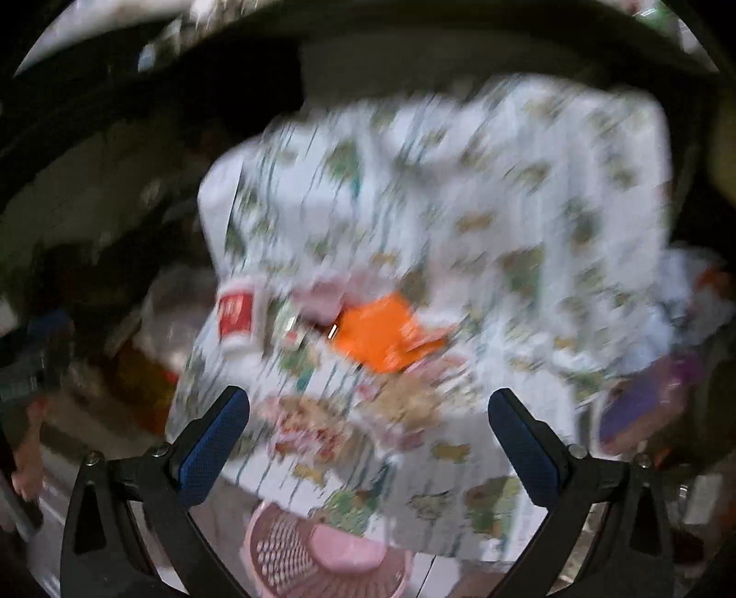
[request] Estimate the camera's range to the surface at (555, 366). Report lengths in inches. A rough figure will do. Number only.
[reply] 12
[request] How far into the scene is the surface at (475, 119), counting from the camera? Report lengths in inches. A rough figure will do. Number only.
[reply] 9
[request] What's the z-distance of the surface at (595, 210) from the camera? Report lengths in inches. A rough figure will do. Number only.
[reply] 8
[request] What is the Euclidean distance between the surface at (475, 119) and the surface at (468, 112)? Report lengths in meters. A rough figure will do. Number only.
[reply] 0.02
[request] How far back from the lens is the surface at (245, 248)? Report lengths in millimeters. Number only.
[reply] 450
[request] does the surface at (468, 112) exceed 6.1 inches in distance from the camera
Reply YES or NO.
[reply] YES
